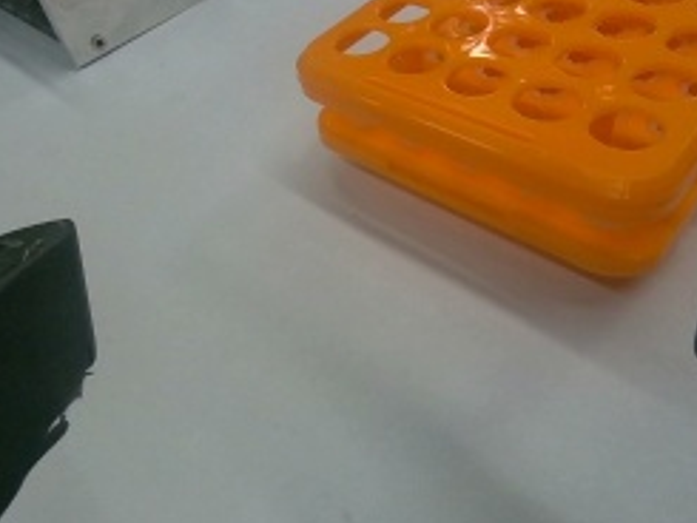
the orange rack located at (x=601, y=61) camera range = 179 mm
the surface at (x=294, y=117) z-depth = 263 mm
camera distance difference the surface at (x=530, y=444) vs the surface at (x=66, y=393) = 76 mm
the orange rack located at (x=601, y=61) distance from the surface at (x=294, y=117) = 129 mm
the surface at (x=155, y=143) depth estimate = 266 mm
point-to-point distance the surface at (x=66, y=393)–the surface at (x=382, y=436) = 99 mm
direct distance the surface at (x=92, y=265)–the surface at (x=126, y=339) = 40 mm
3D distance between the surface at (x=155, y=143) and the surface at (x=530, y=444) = 196 mm
